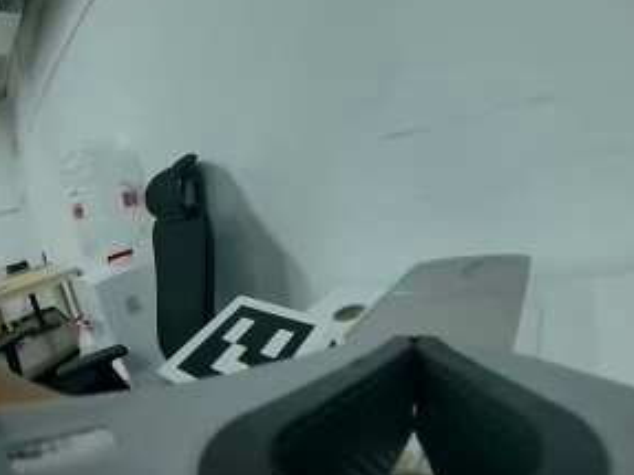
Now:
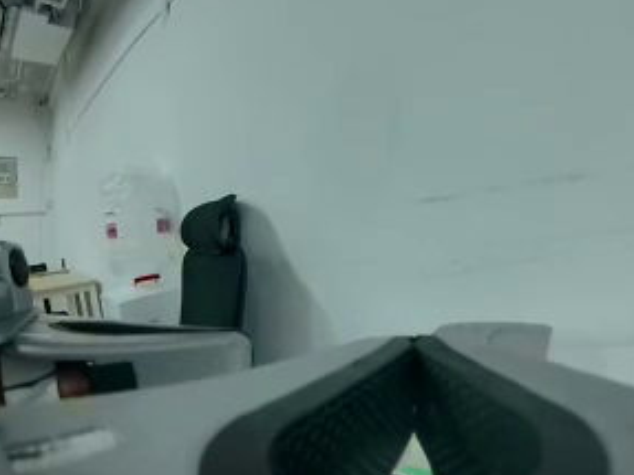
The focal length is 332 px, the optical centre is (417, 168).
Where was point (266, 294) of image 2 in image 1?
[236, 254]
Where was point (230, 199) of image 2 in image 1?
[190, 160]
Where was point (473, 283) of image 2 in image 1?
[446, 218]
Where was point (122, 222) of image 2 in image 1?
[87, 200]
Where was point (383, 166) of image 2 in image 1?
[343, 104]
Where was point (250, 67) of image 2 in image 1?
[199, 18]
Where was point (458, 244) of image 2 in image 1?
[427, 178]
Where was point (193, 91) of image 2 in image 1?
[144, 54]
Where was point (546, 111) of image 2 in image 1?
[511, 29]
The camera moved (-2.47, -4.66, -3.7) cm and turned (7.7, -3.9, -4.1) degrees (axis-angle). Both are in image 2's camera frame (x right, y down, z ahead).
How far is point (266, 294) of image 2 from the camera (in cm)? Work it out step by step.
Same point in image 1: (236, 254)
Lens distortion: too large to triangulate
Estimated depth ≈ 92.1 cm
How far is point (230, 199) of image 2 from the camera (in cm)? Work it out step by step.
Same point in image 1: (190, 160)
Lens distortion: too large to triangulate
Estimated depth ≈ 88.7 cm
